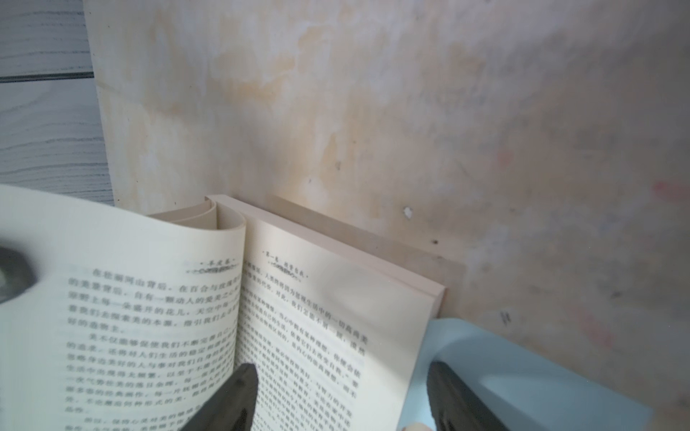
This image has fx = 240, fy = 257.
- Which one is more in the foreground, the surface at 157,114 or the surface at 371,262?
- The surface at 371,262
- Is the surface at 128,92 less than 10 cm out from the lens?
- Nope
- Say the depth of the surface at 612,262.
- 6.2 cm
- Camera-to-surface at 113,52 range?
- 24.2 cm
- Tell me: the surface at 187,123 or the surface at 418,114, which is nearer the camera?
- The surface at 418,114
- Measure how far the surface at 371,262 and the surface at 157,114 are from each other.
- 22.9 cm
- Taking depth into account, what's the distance between the surface at 128,92 and the surface at 418,114?
- 29.5 cm
